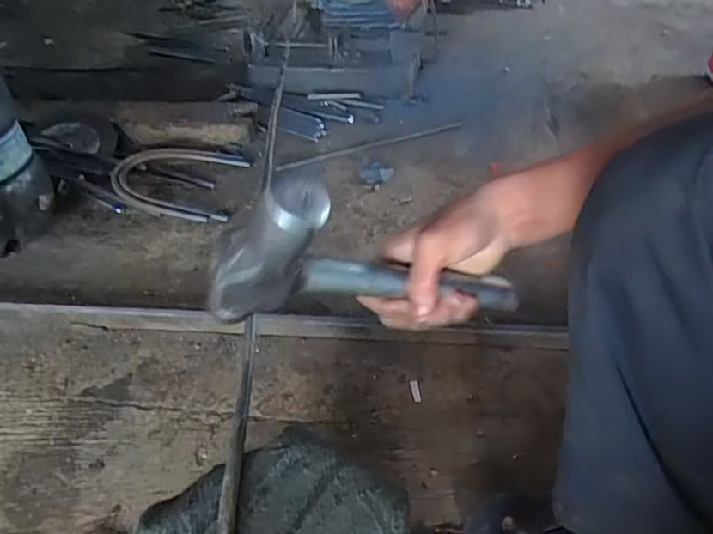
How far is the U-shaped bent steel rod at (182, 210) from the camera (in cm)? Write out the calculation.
Opposite edges: (110, 177), (250, 163)
Actual size across the view ≈ 29.1 cm
Size in pixels = √((250 - 110)² + (177 - 163)²) = 141 px
Focal length ≈ 540 px
Depth = focal length × actual size / size in pixels = 540 × 29.1 / 141 = 111.4 cm
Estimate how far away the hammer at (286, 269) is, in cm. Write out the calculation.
Opposite edges: (206, 298), (512, 285)
Actual size across the view ≈ 22.4 cm
Size in pixels = √((512 - 206)² + (298 - 285)²) = 306 px
Depth = focal length × actual size / size in pixels = 540 × 22.4 / 306 = 39.5 cm
